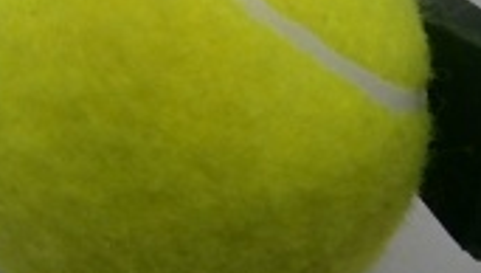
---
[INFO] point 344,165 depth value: 0.06m.
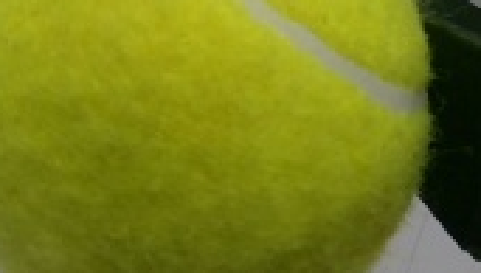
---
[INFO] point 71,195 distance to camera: 0.06m.
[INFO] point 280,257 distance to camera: 0.06m.
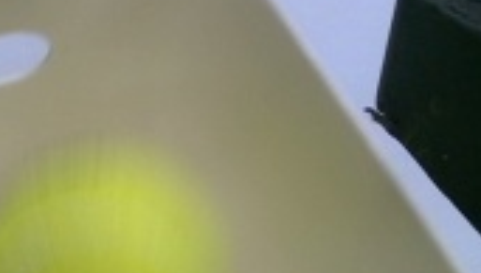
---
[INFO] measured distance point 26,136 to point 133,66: 0.05m.
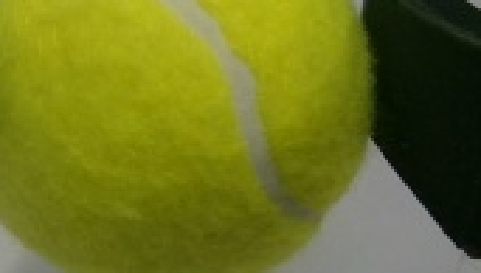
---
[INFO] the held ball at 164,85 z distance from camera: 0.07m.
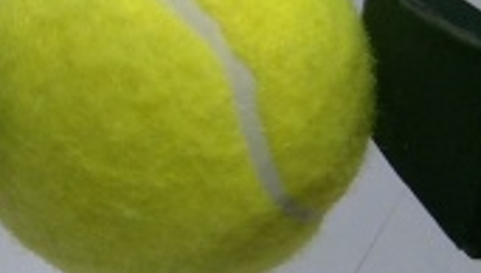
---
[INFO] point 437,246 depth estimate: 0.35m.
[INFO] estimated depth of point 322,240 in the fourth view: 0.21m.
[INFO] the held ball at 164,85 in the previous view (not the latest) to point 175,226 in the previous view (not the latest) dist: 0.02m.
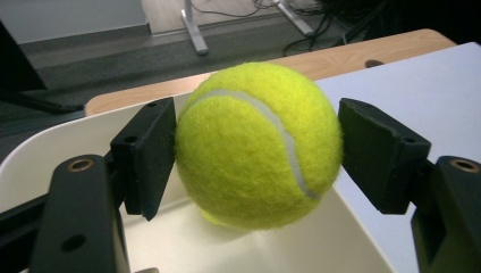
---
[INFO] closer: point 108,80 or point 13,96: Point 13,96.
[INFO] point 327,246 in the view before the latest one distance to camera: 0.33m.
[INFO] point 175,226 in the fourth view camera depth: 0.08m.
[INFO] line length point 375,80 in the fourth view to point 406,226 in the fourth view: 0.13m.
